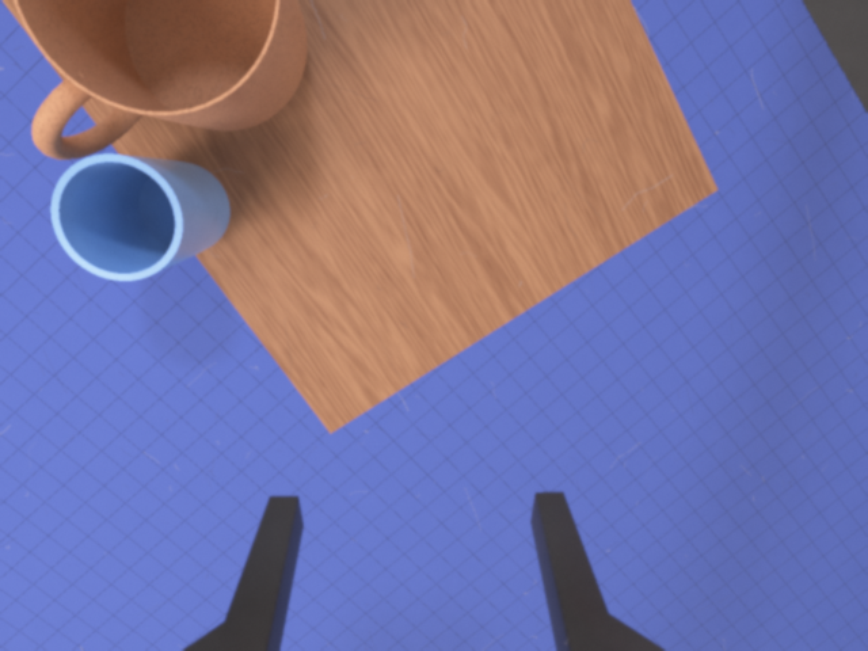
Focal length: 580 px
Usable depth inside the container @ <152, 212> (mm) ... 77
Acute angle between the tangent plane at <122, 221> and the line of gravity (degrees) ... 1
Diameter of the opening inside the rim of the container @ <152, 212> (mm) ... 44
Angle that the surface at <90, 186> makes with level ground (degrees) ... 90
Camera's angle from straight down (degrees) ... 15
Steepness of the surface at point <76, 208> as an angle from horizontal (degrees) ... 90
